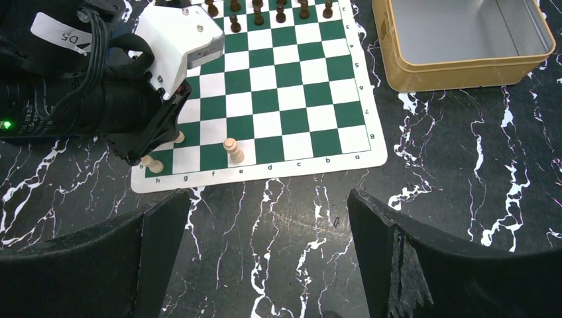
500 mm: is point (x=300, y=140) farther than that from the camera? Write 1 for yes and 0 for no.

0

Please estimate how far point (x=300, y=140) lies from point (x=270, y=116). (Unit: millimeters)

55 mm

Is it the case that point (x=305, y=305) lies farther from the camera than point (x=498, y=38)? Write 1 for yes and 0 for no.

0

